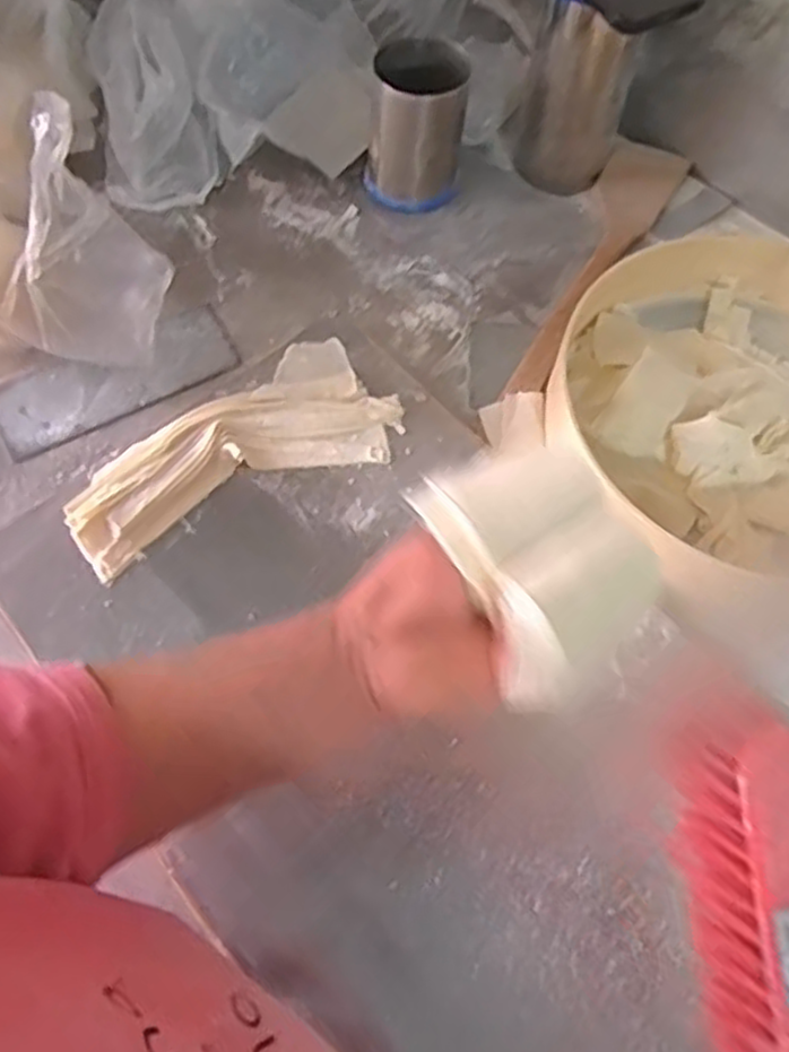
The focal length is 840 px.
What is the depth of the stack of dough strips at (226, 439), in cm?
62.4
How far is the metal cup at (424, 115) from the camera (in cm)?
74.3
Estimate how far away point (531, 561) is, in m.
0.359
